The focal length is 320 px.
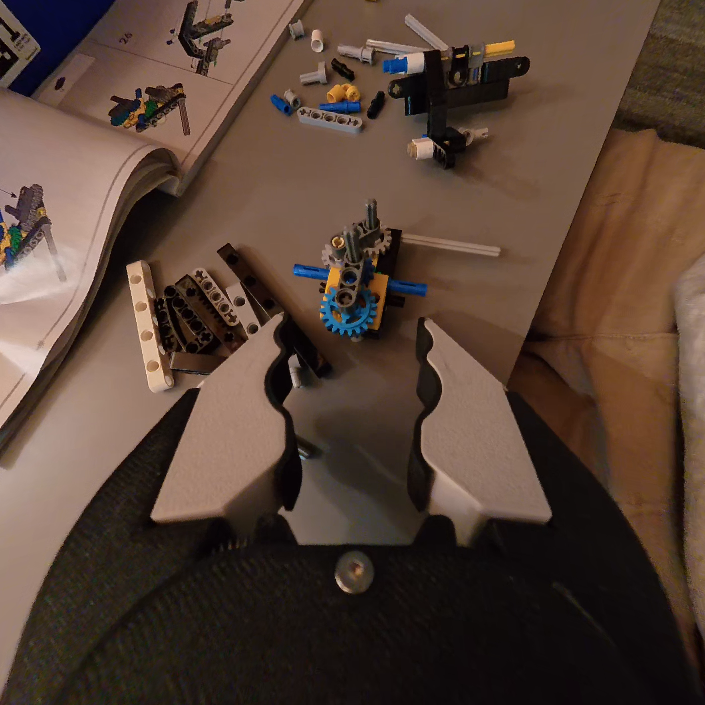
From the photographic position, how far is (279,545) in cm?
5.7

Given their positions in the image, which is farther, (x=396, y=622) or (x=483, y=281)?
(x=483, y=281)

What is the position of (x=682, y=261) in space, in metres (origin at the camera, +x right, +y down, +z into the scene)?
(0.177, -0.048, 0.168)

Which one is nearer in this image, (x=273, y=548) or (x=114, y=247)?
(x=273, y=548)

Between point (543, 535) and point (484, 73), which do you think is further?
point (484, 73)

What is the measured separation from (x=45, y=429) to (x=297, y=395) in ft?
0.40

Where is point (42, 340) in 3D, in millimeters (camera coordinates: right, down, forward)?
(-149, -6, 160)

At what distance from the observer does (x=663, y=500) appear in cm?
13.8

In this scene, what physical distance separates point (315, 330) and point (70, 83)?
0.752 ft

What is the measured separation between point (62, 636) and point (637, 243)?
26.2 cm

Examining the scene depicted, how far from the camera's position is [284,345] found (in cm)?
11.4

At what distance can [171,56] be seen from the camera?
0.21 metres

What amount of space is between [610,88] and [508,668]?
10.41 inches

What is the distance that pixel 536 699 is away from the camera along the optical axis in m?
0.04

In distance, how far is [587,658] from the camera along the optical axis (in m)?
0.04

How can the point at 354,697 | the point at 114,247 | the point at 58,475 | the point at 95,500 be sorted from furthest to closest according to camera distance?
the point at 114,247
the point at 58,475
the point at 95,500
the point at 354,697

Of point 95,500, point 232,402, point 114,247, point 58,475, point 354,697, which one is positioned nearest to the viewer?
point 354,697

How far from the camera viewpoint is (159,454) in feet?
0.24

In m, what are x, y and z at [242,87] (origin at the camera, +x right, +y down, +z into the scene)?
(-0.066, -0.159, 0.196)

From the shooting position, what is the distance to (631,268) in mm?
175

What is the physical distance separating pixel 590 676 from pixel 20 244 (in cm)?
25.1

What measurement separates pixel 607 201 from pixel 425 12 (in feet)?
0.54

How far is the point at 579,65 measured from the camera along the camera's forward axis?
183 millimetres
